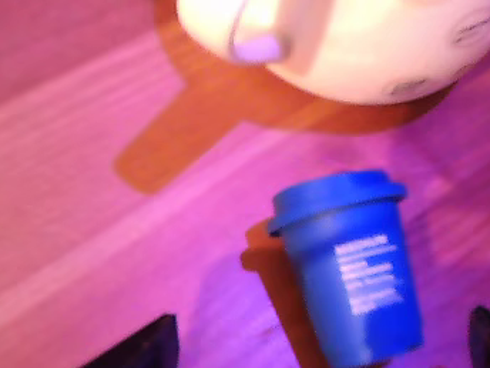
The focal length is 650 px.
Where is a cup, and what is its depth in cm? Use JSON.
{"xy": [336, 221], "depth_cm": 14.7}
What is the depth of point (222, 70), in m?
0.20
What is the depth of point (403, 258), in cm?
15.2
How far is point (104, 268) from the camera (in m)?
0.16
